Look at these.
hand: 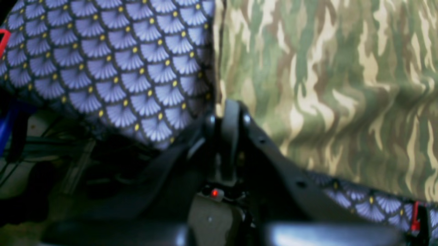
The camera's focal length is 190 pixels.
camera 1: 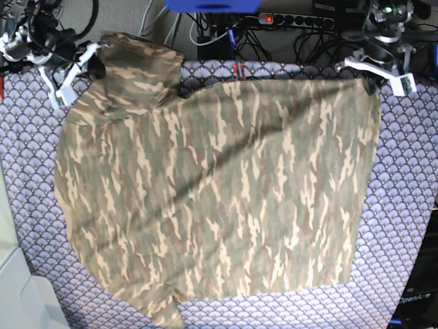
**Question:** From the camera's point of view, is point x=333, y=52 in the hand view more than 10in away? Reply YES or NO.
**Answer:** NO.

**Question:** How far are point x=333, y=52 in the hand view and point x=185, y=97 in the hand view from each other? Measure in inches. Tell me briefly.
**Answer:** It comes to 6.5in.

